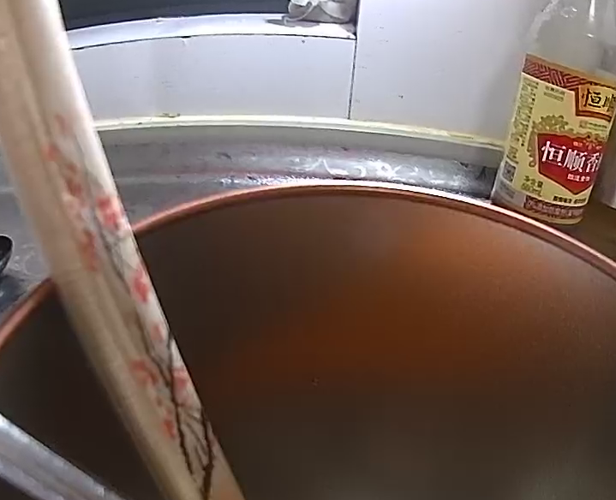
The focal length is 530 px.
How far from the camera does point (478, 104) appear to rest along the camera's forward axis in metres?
0.400

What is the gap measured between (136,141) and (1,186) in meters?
0.143

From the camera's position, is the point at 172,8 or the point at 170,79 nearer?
the point at 170,79

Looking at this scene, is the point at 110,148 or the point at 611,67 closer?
the point at 611,67

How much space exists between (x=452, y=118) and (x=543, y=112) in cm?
11.9

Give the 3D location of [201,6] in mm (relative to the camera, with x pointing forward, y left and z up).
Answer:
(462, 100, 240)

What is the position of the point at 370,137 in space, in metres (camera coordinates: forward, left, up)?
(0.412, -0.047, 0.091)

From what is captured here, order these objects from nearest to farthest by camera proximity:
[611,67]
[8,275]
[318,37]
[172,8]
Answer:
[611,67], [8,275], [318,37], [172,8]

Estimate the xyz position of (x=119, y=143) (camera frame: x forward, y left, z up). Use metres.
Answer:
(0.420, 0.155, 0.097)

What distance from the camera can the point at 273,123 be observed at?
41.2cm

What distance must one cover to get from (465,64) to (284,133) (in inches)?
5.94

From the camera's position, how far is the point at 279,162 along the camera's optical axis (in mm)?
424

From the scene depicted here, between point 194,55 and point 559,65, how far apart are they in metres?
0.263

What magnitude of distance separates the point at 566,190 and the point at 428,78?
5.70 inches

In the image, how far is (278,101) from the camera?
1.362 feet

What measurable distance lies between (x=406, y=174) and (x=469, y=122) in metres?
0.068

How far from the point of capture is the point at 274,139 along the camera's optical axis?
41.7cm

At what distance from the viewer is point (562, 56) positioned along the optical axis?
278 mm

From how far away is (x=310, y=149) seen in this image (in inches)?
16.59

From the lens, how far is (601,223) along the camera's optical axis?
35.2cm

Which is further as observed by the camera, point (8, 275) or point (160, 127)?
point (160, 127)

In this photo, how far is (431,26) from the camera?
373mm

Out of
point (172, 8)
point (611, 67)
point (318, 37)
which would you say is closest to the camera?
point (611, 67)
